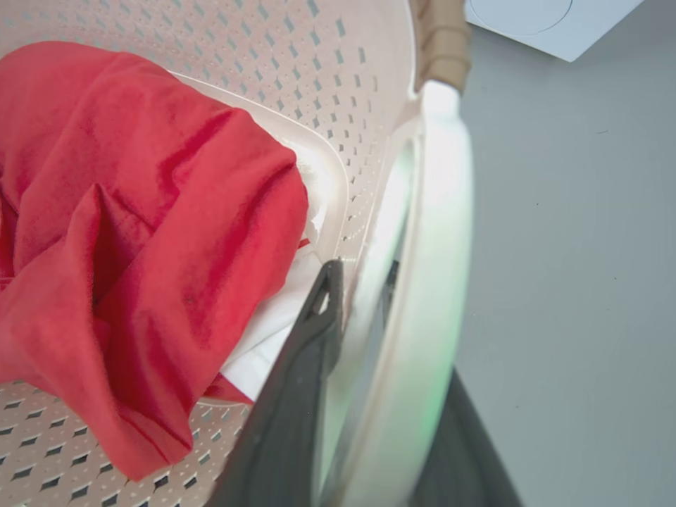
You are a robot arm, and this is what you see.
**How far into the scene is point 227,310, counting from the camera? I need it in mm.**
180 mm.

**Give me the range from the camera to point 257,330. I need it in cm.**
19.0 cm.

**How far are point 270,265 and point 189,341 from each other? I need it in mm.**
53 mm.

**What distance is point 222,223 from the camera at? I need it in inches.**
6.9 in.

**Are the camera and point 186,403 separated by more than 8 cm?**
Yes.

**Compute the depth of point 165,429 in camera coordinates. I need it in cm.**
15.6 cm.

